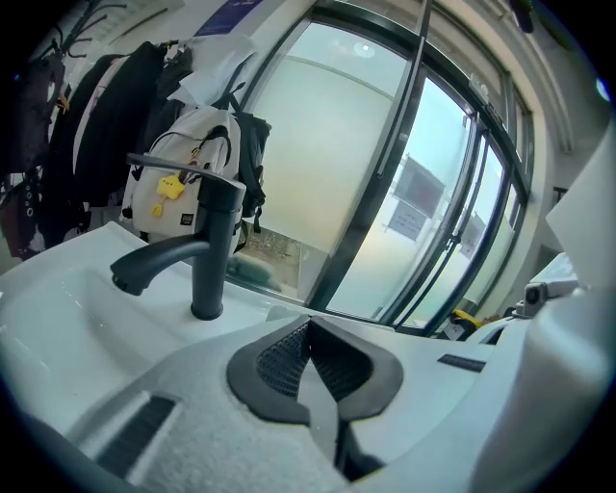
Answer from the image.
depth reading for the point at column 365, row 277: 43.8 in
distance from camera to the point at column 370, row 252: 40.8 in
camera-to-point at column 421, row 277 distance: 42.3 in
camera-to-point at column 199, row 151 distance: 12.8 in
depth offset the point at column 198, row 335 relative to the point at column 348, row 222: -31.7 in
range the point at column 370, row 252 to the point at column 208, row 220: 42.4 in
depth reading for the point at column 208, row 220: 4.8 in
